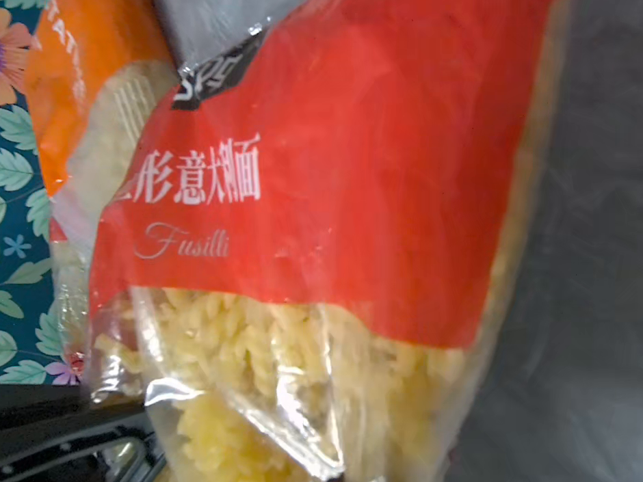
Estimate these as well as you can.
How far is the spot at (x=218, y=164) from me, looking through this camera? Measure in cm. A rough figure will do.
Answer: 14 centimeters.
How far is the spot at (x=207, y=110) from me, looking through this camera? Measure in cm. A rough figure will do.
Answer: 15 centimeters.
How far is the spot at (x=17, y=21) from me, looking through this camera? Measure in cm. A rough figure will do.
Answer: 58 centimeters.
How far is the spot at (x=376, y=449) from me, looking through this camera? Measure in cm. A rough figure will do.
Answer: 9 centimeters.
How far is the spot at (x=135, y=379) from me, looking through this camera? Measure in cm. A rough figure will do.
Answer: 15 centimeters.
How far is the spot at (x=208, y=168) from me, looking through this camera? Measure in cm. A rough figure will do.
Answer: 14 centimeters.
